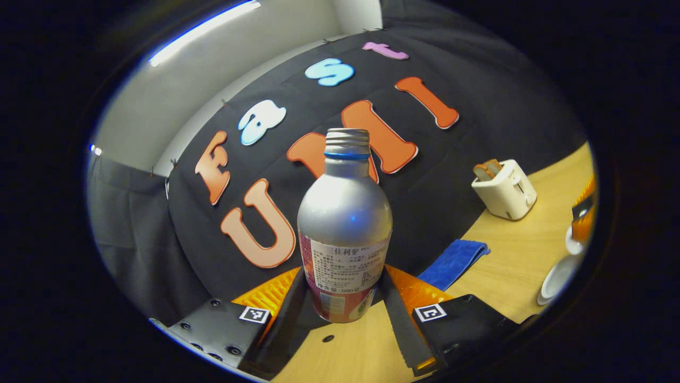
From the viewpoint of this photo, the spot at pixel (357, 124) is 526 mm away.
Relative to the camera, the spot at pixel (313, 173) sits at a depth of 517 mm.
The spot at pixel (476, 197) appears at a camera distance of 462 mm.
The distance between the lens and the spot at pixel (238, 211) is 547 mm.
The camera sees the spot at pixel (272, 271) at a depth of 501 mm.
